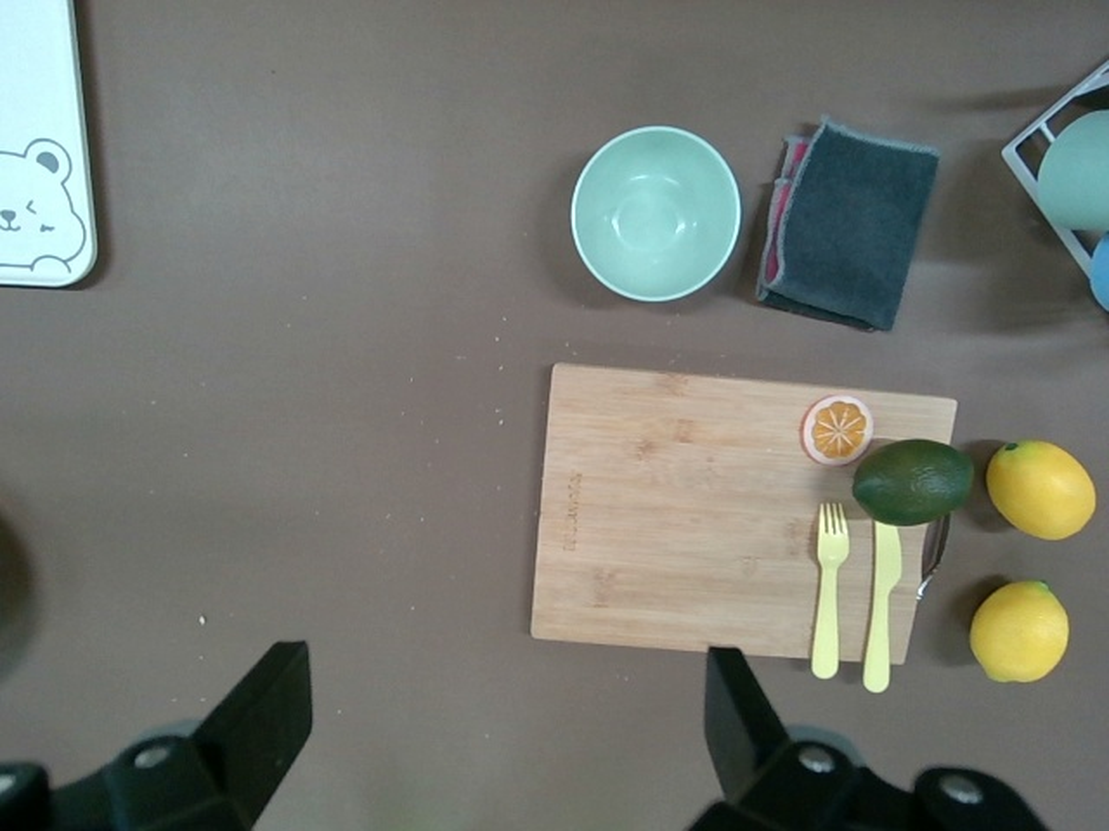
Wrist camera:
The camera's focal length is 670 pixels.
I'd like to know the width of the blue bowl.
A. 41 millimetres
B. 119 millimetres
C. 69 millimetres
B. 119 millimetres
